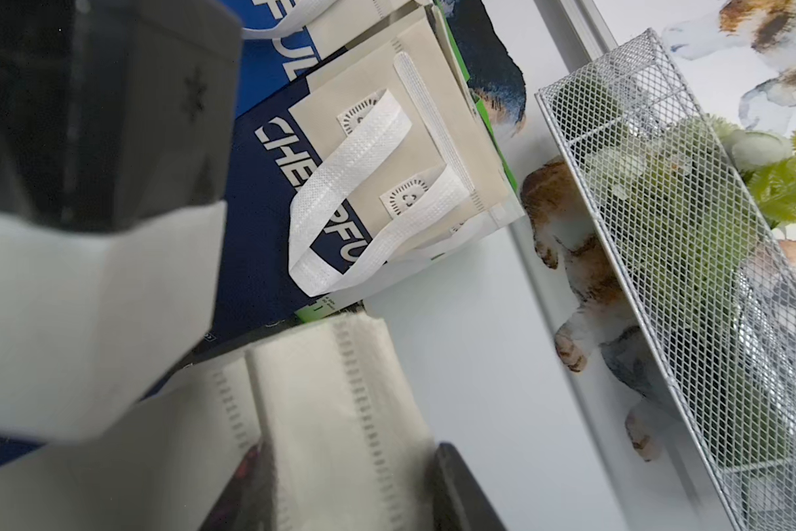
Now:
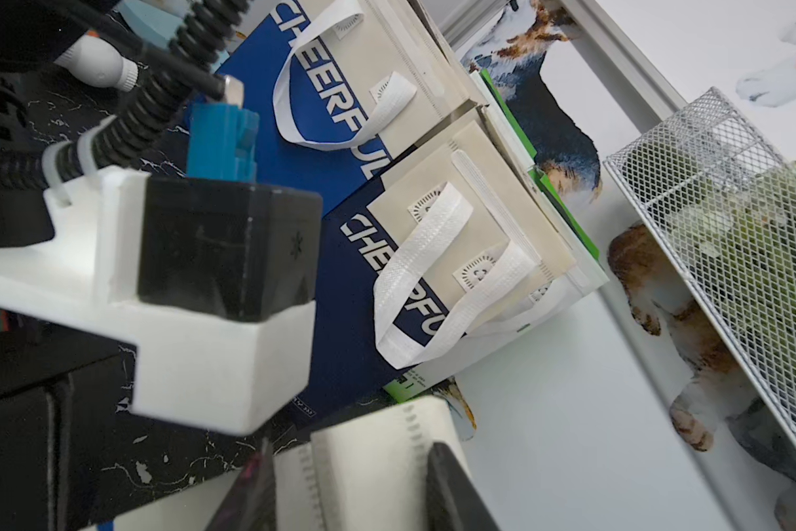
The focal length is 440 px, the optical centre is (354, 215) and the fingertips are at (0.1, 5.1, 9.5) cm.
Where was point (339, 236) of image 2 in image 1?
[253, 142]
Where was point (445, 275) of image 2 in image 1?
[372, 198]
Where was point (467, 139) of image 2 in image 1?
[413, 40]
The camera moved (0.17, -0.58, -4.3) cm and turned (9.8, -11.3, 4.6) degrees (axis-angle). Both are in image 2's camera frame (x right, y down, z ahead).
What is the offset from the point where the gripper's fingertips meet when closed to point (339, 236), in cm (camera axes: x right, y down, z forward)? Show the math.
Match in image 1: (253, 142)
Lens distortion: small, but non-square pixels can throw off triangulation
Estimated depth ~ 31.6 cm
Right of the camera = (x - centre x) * depth / focal length = (339 - 354) * 31.6 / 440 = -1.1 cm
Down from the camera = (y - centre y) * depth / focal length = (236 - 215) * 31.6 / 440 = 1.5 cm
From the fingertips = (right, down, depth) - fingertips = (-1.1, 1.5, 31.6) - (0.1, 5.1, 9.5) = (-1.2, -3.6, 22.1) cm
Would the fingertips close on that exact spot? no
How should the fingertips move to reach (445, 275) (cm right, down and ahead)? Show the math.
Match in image 1: (372, 198)
Lens distortion: small
With the camera's turn undone = (372, 198) rotated by (-9.8, 11.3, -4.6) degrees = (463, 269)
Parallax in x = 463 - 445 = 18 px
Pixels from centre = 463 - 354 = 109 px
Depth = (focal length * move right - pixels from centre * move ahead) / parallax = (440 * 0.17 - 109 * (-4.3)) / 18 = (74.8 - (-468.7)) / 18 = 543.5 / 18 = 30.2 cm
Right of the camera ~ 6.3 cm
Down from the camera ~ 3.8 cm
From the fingertips = (right, down, depth) - fingertips = (6.3, 3.8, 30.2) - (0.1, 5.1, 9.5) = (6.2, -1.3, 20.7) cm
Would the fingertips close on that exact spot? no
